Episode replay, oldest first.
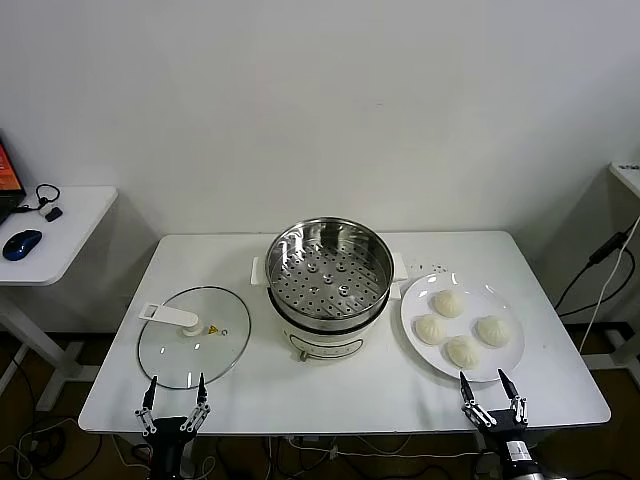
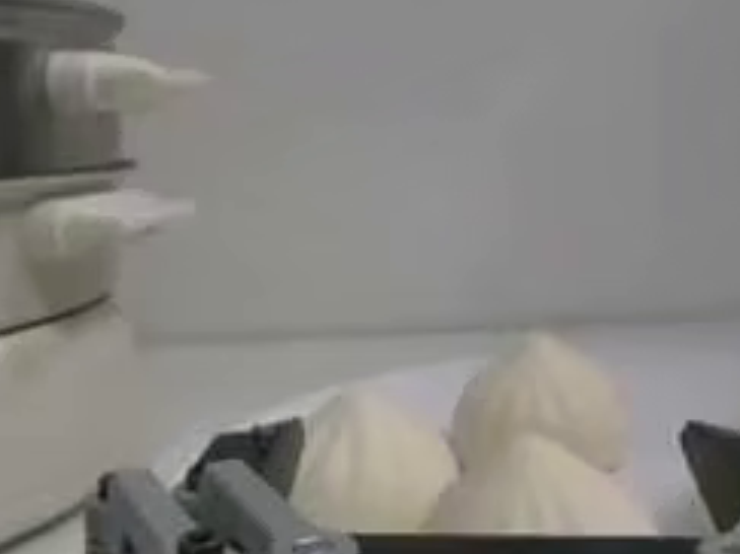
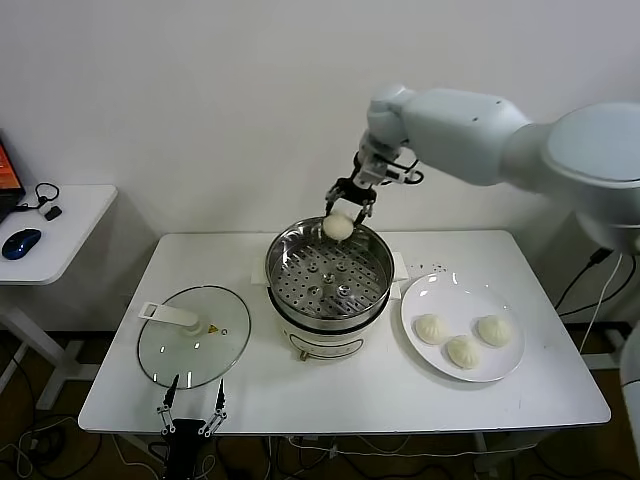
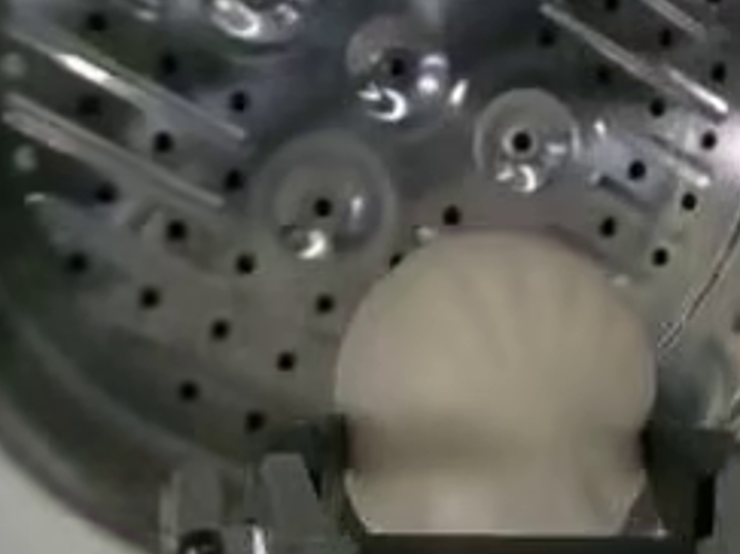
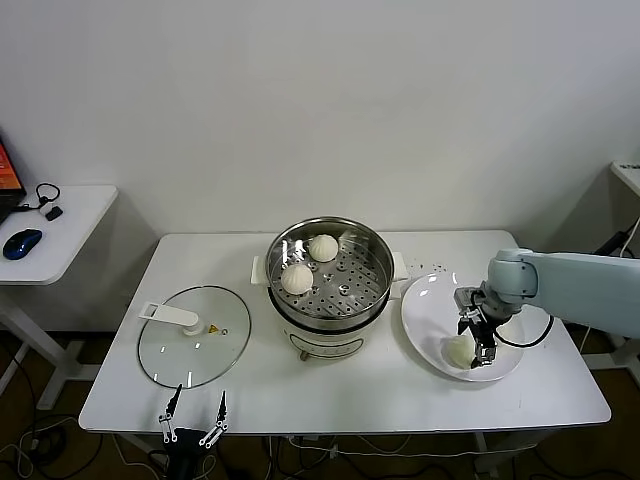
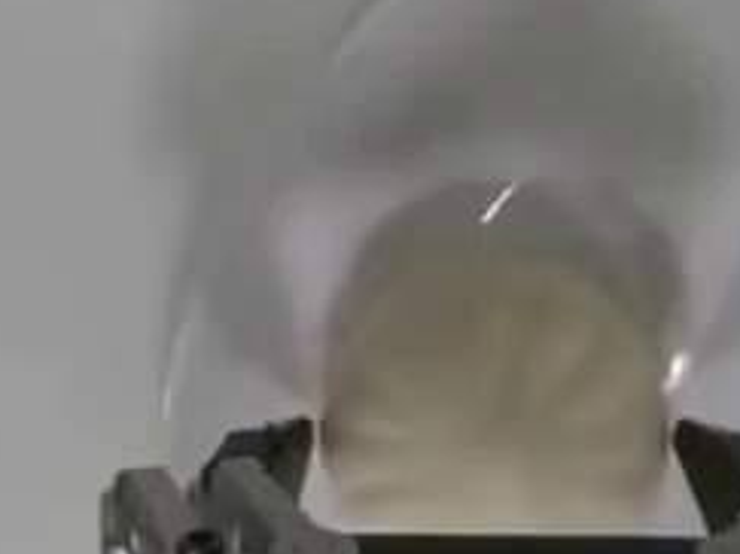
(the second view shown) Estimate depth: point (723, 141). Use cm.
69.7 cm.
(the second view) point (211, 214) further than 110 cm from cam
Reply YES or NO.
NO.
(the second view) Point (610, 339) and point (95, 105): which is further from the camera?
Point (610, 339).
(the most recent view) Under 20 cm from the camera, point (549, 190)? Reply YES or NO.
NO.
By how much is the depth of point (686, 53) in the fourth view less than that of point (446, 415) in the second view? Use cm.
14.1 cm.
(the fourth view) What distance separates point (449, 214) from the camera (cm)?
34.7 cm.
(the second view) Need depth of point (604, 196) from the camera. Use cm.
71.5 cm.
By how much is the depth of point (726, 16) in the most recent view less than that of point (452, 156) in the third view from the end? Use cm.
11.7 cm.
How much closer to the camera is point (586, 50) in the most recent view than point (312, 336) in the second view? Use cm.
53.0 cm.
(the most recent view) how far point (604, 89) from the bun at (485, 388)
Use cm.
7.6 cm.
